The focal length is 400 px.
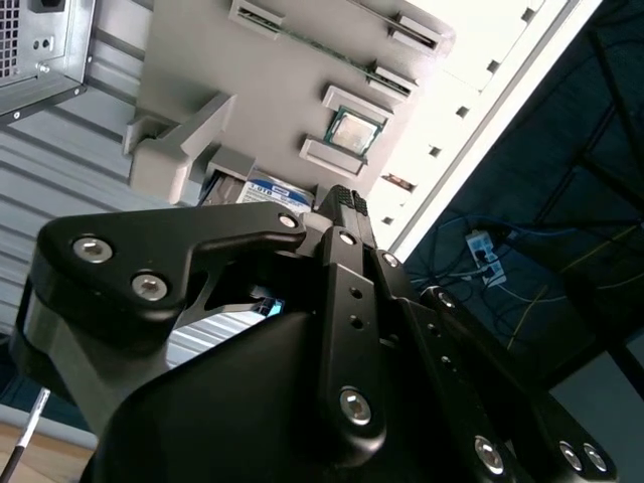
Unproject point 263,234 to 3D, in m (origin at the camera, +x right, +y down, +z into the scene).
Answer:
(-0.015, -0.001, 0.103)

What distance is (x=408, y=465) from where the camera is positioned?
0.067 m

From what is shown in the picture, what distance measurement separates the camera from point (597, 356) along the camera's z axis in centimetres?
152.3

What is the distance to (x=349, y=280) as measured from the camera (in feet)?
0.326

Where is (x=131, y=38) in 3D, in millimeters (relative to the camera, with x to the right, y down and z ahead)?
(-151, -160, 314)

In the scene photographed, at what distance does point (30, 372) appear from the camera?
8.4cm

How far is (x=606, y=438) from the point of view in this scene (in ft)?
4.594

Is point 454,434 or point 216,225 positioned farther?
point 216,225

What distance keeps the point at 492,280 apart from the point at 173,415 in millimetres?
1464

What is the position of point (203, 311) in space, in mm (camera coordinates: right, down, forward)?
(-29, 18, 98)

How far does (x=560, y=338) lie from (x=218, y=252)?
5.823 ft

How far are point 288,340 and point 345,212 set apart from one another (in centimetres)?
7.5

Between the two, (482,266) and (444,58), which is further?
(482,266)

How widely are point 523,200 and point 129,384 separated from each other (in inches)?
52.89

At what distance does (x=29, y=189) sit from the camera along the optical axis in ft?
1.291

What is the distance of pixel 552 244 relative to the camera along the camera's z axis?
1.301 metres

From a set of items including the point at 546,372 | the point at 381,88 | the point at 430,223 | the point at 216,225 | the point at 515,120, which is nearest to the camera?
the point at 216,225

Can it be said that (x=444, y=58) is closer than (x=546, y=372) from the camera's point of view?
Yes

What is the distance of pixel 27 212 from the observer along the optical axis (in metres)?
0.408

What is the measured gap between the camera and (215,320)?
478 mm

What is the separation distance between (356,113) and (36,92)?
9.31 inches

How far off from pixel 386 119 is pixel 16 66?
266 millimetres

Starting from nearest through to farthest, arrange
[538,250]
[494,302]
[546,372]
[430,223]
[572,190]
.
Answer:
1. [430,223]
2. [572,190]
3. [538,250]
4. [494,302]
5. [546,372]
